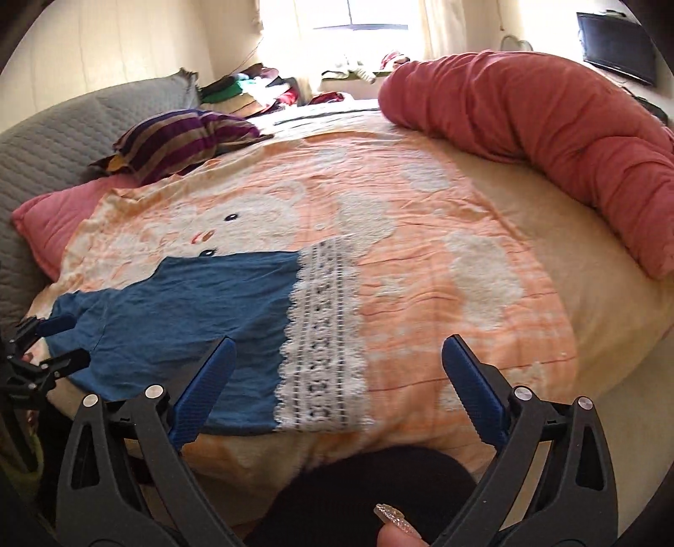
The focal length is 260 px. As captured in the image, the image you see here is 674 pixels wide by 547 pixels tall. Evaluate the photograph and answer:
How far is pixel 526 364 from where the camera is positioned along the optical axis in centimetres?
16.9

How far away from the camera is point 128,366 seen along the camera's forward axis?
0.665 ft

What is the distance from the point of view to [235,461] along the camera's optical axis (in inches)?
6.54

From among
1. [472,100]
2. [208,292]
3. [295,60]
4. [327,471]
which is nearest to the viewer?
[327,471]

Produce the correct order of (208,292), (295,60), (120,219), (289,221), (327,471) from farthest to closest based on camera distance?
(295,60)
(120,219)
(289,221)
(208,292)
(327,471)

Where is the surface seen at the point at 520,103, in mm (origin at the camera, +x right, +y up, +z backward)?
(379, 342, -352)

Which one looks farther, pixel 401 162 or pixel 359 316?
pixel 401 162

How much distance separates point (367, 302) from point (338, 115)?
3.979 feet

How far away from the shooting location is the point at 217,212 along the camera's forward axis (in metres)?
0.488

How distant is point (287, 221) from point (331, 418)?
32.2 cm

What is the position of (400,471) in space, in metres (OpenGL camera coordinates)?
(0.046, -0.145, -0.140)

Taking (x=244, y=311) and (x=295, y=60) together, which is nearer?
(x=244, y=311)

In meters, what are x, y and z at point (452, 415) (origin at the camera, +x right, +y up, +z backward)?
(0.088, -0.111, -0.160)

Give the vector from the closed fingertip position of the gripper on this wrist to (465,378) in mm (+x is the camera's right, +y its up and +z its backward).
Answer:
(47, -5, 46)

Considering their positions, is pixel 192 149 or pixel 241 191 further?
pixel 192 149

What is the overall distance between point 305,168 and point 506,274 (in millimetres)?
500

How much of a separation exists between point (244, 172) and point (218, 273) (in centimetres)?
44.8

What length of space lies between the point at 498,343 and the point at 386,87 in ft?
2.852

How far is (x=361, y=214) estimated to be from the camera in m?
0.389

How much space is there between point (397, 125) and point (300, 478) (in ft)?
3.188

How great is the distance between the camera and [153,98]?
1.002 metres

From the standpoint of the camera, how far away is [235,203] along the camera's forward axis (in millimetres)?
499

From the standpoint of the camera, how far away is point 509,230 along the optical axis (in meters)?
0.295

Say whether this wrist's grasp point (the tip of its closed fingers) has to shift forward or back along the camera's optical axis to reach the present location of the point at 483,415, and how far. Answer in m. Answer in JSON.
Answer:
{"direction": "back", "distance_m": 0.064}

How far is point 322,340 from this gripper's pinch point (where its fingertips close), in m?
0.077

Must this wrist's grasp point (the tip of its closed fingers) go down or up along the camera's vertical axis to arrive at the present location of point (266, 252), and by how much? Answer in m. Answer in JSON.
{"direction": "up", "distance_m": 0.057}

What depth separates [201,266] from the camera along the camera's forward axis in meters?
0.322
